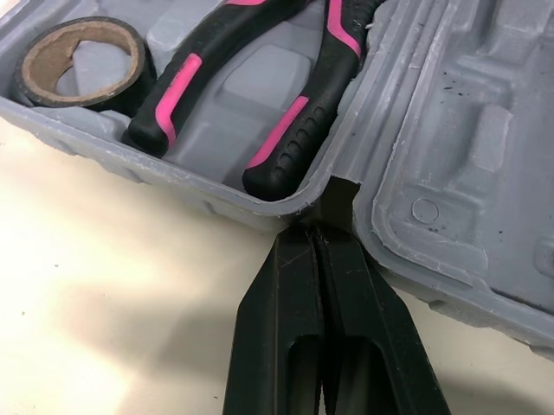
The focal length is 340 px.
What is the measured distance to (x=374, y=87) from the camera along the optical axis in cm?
9.7

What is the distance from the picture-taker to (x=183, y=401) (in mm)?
86

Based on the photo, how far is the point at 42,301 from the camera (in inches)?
3.82

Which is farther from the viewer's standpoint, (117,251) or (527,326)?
(117,251)

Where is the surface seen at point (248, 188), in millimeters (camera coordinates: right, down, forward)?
(-8, -5, 90)

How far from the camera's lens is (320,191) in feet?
0.265

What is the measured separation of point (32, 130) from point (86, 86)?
0.021m

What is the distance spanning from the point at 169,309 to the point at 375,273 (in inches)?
2.29

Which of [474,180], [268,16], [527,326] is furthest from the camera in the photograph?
[268,16]

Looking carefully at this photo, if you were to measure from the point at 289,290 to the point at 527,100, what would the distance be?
10.4 centimetres

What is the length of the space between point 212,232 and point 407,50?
8.0 centimetres

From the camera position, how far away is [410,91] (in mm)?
96

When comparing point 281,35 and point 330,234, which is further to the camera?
point 281,35

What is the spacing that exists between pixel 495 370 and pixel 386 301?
46 millimetres

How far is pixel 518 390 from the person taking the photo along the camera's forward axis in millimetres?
84

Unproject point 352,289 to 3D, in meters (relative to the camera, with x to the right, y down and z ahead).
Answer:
(0.014, 0.015, 0.064)

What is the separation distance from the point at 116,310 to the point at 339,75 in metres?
0.093

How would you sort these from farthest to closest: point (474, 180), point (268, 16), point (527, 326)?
point (268, 16) → point (474, 180) → point (527, 326)

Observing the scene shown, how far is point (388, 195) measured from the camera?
0.264 ft

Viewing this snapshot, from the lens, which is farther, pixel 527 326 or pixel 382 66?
pixel 382 66

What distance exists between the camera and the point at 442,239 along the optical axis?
0.262 feet

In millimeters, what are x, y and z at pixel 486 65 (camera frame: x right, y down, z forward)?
(70, -48, 114)

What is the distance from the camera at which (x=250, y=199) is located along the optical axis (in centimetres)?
8.2
